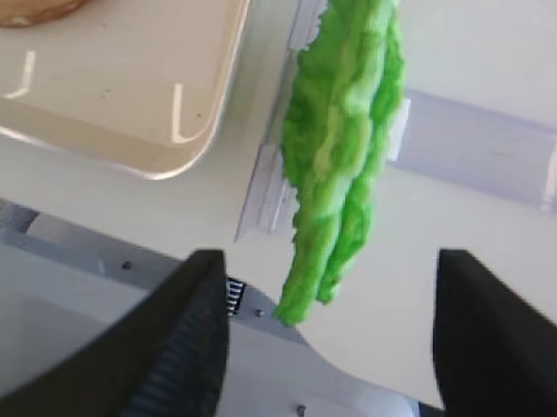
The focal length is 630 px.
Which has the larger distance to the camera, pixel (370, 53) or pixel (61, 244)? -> Pixel (61, 244) is further.
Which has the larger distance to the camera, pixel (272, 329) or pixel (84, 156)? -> Pixel (272, 329) is further.
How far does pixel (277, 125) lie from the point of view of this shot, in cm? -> That's 28.0 centimeters.
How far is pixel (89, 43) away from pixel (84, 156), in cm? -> approx 5.5 centimeters
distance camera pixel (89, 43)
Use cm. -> The camera is 29.4 centimeters from pixel (89, 43).
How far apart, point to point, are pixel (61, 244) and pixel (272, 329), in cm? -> About 24.1 centimeters, straight-line.
